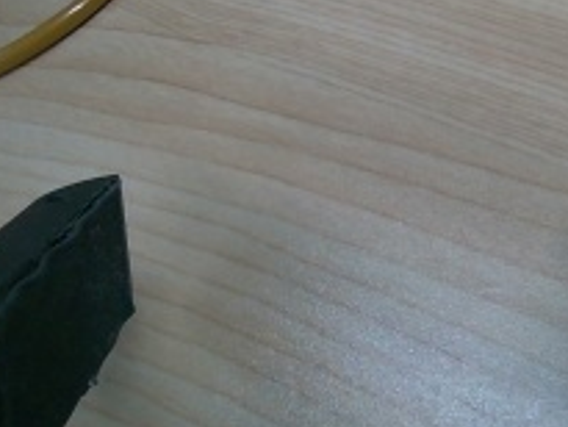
The spot at pixel [23, 112] is at a depth of 14.2 centimetres.
The spot at pixel [156, 245] is at a depth of 12.0 centimetres.
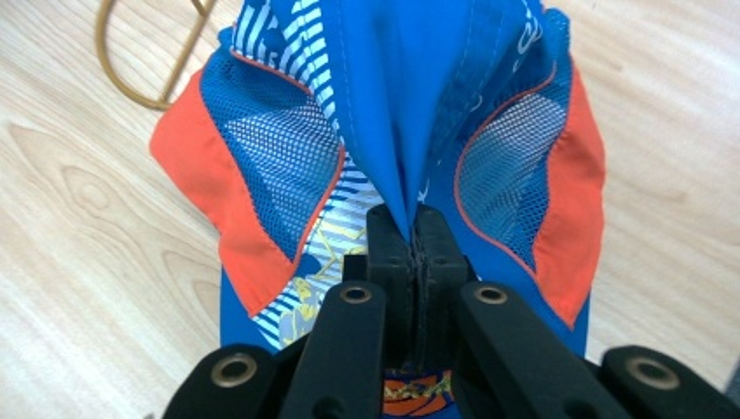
The spot at pixel [417, 248] is at a depth of 8.8 centimetres.
The spot at pixel [177, 238] is at a depth of 23.5 centimetres.
